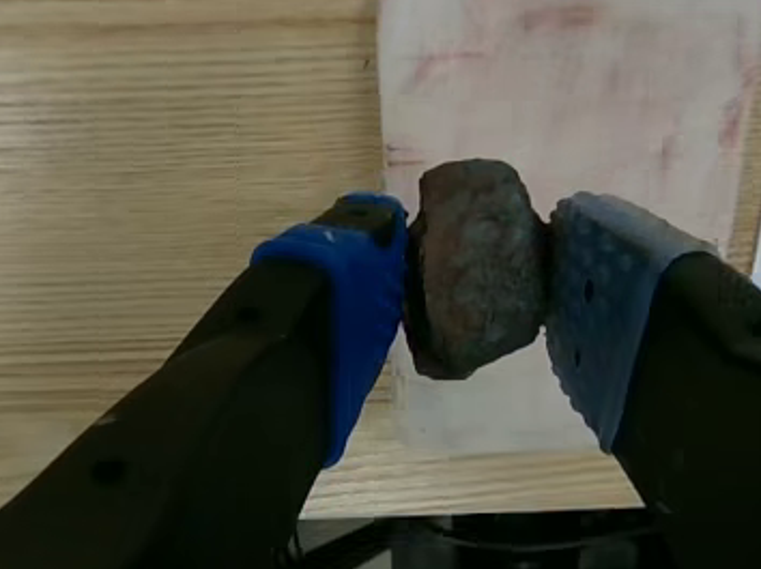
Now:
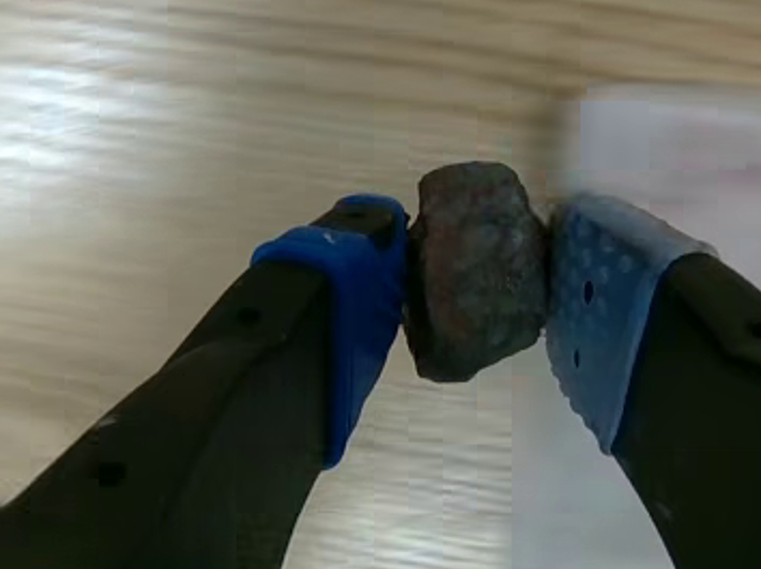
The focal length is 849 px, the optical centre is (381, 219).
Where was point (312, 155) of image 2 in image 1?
[163, 90]
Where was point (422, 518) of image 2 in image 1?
hidden
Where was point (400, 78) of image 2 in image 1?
[228, 4]
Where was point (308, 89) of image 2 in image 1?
[149, 28]
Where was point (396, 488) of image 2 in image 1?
hidden
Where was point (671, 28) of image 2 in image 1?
out of view
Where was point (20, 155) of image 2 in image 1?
out of view
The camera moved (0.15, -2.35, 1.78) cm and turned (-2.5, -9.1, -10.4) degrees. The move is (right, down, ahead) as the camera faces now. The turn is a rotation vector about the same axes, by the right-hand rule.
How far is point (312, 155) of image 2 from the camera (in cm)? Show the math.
Match in image 1: (163, 90)
Lens distortion: small
With the camera's turn undone = (163, 90) rotated by (2.5, 9.1, 10.4) degrees = (330, 31)
Disparity in y = 31 − 155 = -124 px
Pixels from centre = 31 − 219 = -188 px
Depth = (focal length × move down − pixels from centre × move ahead) ÷ disparity = (849 × (-2.35) − (-188) × 1.78) ÷ (-124) = (-1995.15 − (-334.64)) ÷ (-124) = -1660.51 ÷ (-124) = 13.4 cm
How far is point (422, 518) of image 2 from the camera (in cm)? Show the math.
Match in image 1: hidden, so can't triangulate
Estimated depth ≈ 17.0 cm
